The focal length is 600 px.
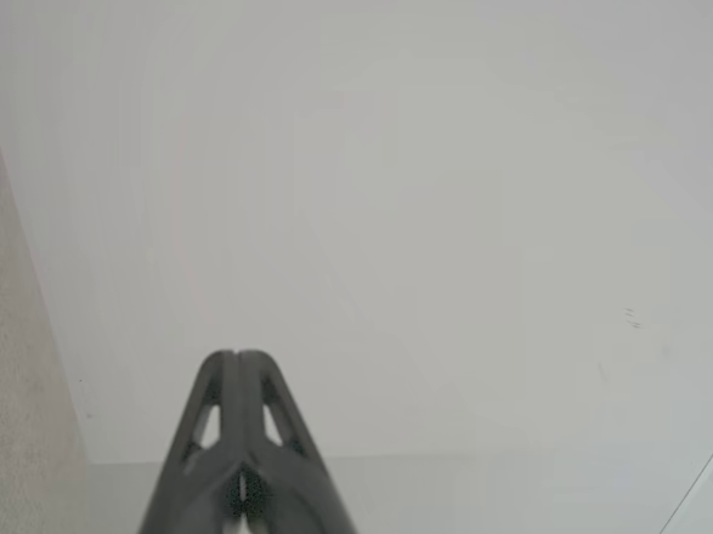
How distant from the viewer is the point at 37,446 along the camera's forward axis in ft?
1.274

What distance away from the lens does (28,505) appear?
0.366 metres

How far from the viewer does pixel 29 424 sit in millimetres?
373

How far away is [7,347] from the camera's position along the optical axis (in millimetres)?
342
